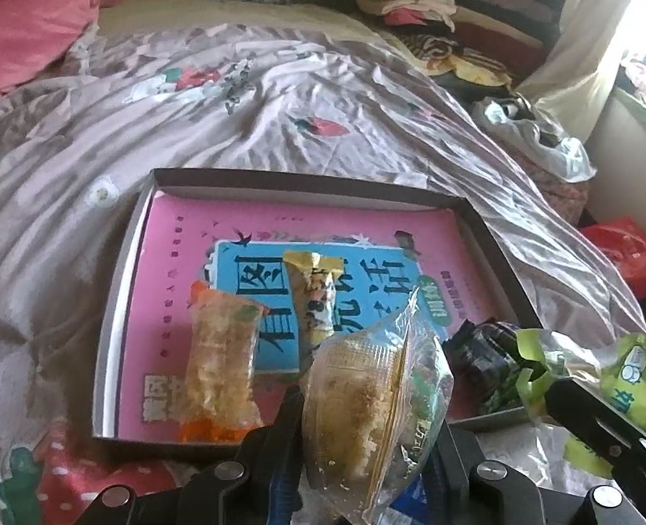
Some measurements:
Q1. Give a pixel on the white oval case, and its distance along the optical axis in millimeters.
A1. no white oval case in this image

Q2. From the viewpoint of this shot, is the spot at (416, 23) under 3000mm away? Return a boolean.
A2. true

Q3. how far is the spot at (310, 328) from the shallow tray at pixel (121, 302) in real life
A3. 124mm

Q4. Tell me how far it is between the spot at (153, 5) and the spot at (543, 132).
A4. 1508mm

